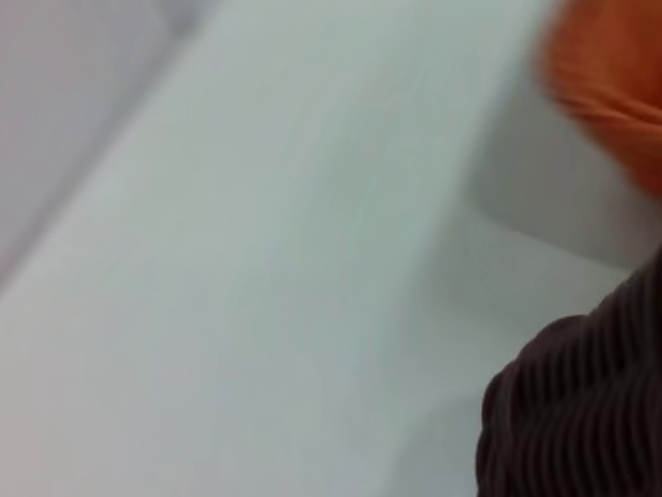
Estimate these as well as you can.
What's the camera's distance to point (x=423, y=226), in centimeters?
The estimated depth of point (x=423, y=226) from the camera is 48.0 cm.

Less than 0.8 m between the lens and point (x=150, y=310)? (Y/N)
Y

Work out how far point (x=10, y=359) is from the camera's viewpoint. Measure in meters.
Seen from the camera, point (x=10, y=359) lies at a depth of 0.478 m.

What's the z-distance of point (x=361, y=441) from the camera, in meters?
From the lens, point (x=361, y=441) is about 0.426 m away.

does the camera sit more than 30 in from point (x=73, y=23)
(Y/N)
N

